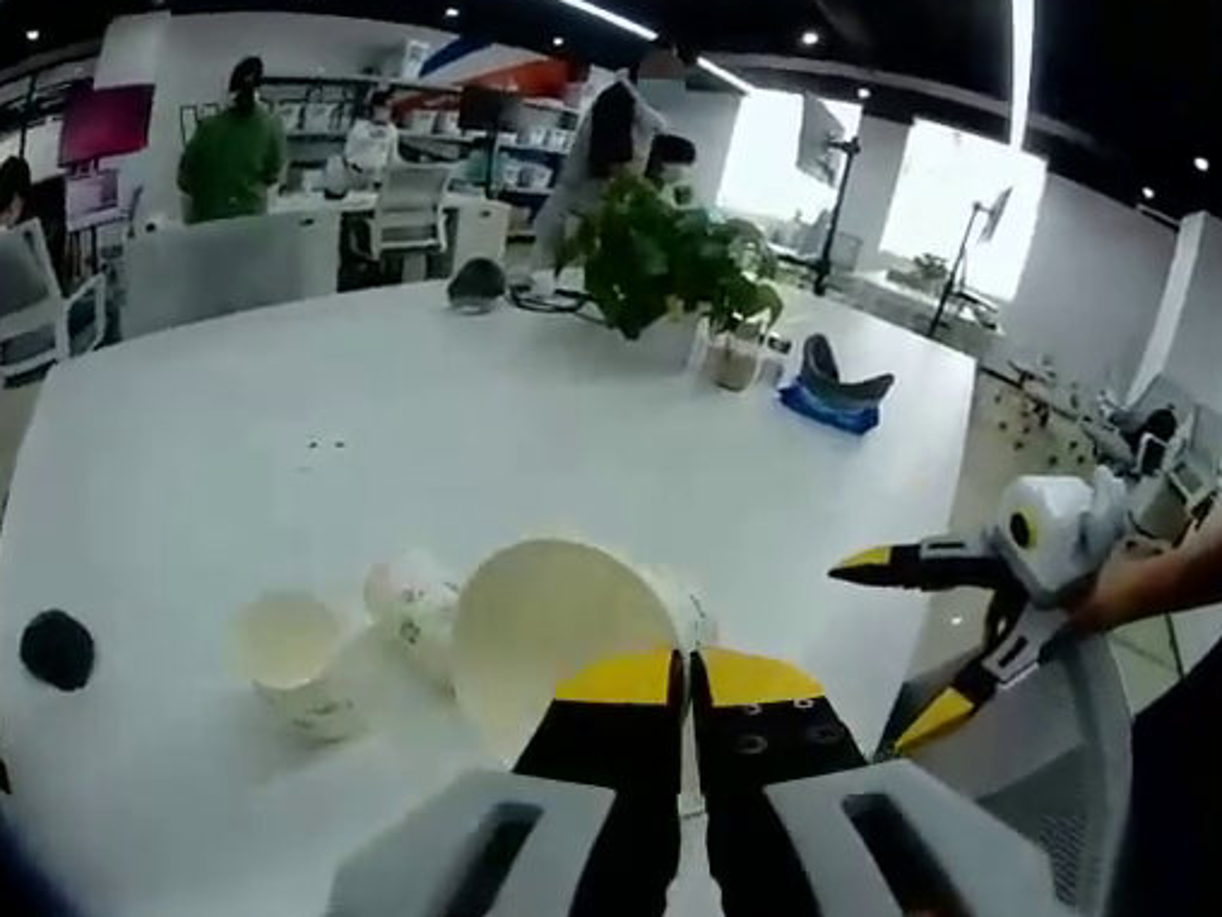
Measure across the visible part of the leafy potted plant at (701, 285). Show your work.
Physical size: about 37.5 cm
Opposite edges: (575, 234), (775, 316)
Size in pixels = sqrt((775 - 575)^2 + (316 - 234)^2) = 216 px
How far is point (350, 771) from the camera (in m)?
0.20
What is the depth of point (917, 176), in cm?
465.3
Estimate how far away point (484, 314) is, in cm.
97.5
